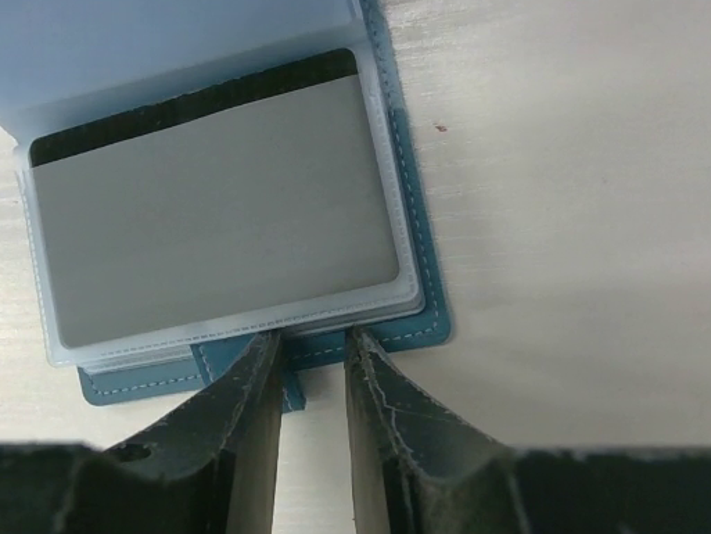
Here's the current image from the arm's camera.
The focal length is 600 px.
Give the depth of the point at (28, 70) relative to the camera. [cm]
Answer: 13.4
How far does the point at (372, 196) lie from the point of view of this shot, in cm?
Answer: 13.7
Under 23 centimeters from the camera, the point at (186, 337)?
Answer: yes
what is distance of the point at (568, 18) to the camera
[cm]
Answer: 13.7
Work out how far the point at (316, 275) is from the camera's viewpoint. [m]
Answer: 0.139
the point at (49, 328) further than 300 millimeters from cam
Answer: no
